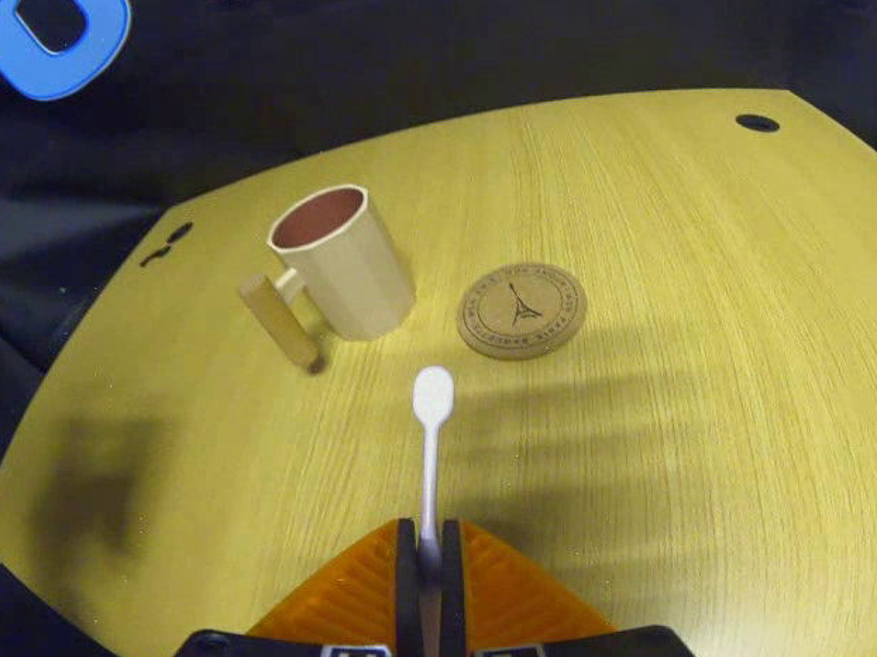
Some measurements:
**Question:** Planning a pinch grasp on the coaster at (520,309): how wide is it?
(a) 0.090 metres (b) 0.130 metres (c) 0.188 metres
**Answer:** (a) 0.090 metres

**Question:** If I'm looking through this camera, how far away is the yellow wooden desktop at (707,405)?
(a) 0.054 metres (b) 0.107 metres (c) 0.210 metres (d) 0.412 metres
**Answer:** (c) 0.210 metres

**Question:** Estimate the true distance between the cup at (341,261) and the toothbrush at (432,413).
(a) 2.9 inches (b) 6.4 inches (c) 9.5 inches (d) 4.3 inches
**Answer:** (b) 6.4 inches

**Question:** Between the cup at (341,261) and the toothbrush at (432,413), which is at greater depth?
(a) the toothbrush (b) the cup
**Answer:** (b) the cup

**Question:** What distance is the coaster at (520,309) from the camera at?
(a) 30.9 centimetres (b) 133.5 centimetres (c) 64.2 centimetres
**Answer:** (a) 30.9 centimetres

